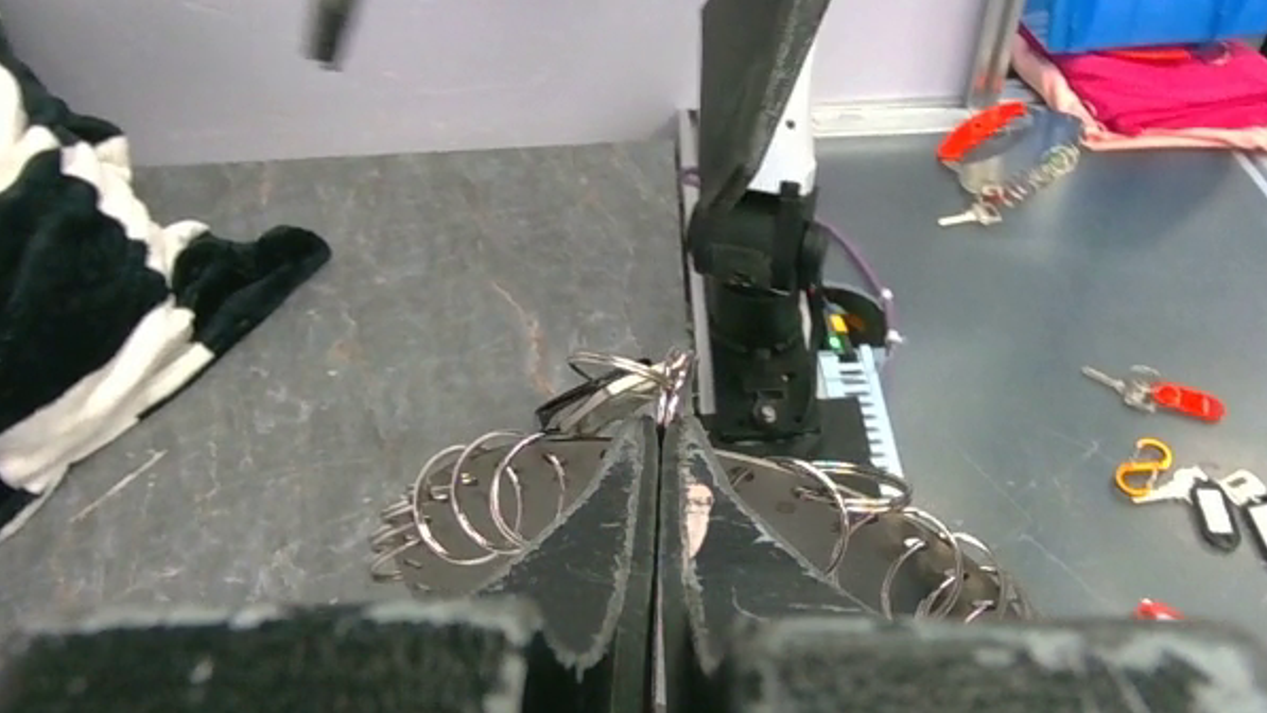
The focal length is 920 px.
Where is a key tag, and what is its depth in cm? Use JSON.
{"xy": [1210, 506], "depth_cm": 56.9}
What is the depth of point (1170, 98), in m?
0.840
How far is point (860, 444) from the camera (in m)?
0.617
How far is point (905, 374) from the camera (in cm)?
65.9
